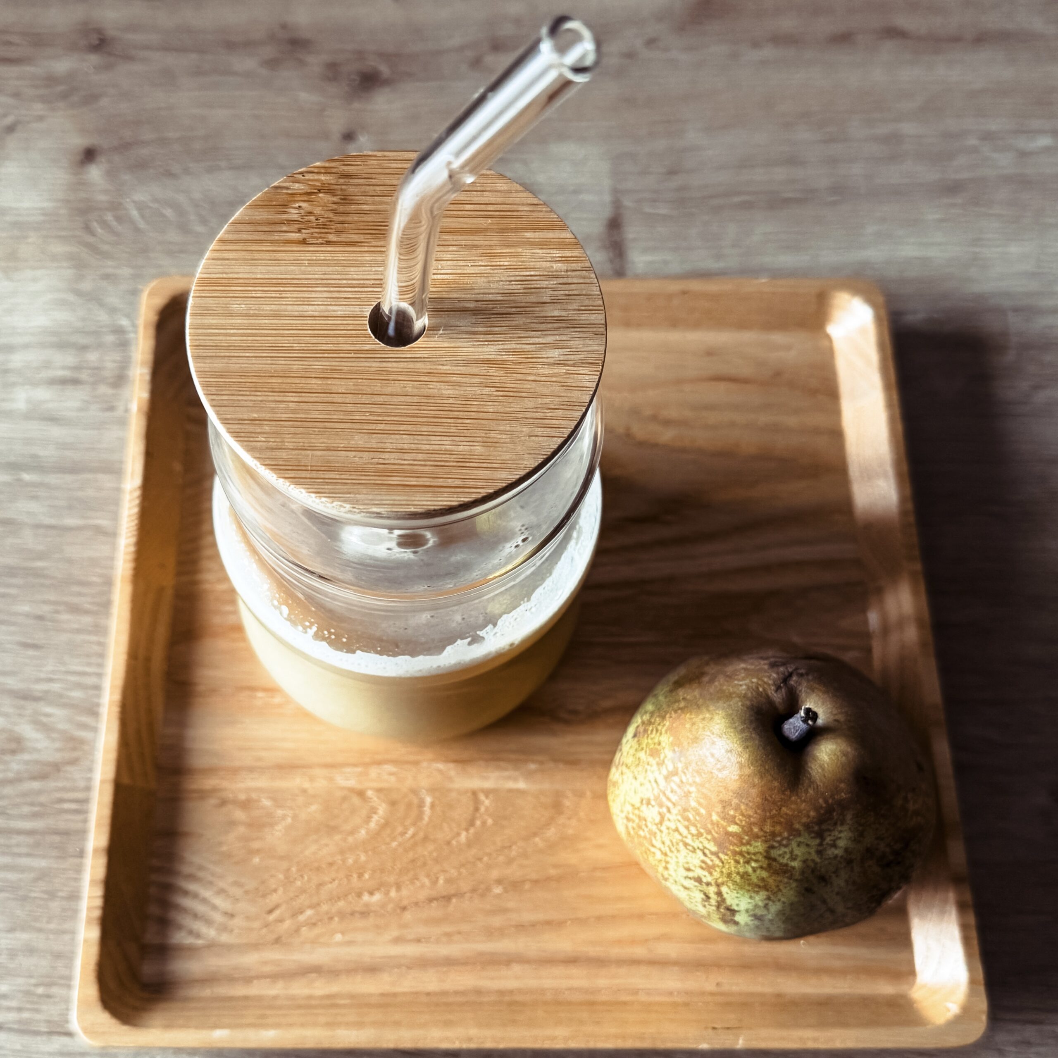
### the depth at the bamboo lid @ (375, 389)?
Somewhere near 35.9 centimeters.

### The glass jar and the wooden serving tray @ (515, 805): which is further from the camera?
Looks like the wooden serving tray.

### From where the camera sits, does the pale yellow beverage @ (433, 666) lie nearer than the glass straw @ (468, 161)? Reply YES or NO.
NO

